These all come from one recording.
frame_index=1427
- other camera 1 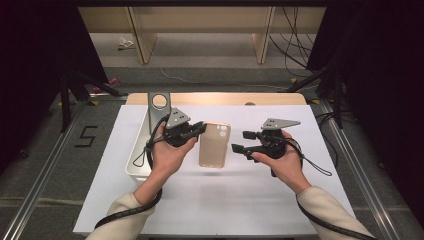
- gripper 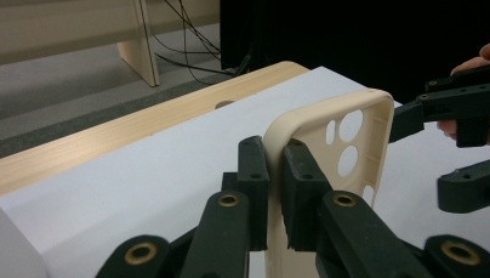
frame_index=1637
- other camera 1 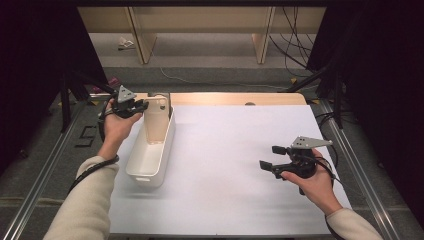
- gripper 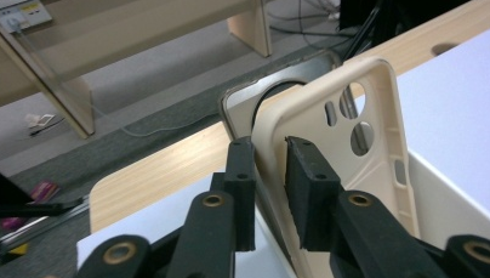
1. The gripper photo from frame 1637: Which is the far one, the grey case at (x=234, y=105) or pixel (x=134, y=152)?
Pixel (x=134, y=152)
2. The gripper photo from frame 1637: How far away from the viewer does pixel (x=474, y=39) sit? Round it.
Around 37 cm
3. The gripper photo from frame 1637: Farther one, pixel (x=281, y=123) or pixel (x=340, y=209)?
Pixel (x=281, y=123)
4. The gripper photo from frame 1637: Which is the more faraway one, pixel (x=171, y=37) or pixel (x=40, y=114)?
Pixel (x=40, y=114)
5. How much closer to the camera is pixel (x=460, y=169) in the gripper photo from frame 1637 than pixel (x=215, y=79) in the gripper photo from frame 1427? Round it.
161 cm
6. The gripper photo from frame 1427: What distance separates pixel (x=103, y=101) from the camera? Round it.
Around 163 cm
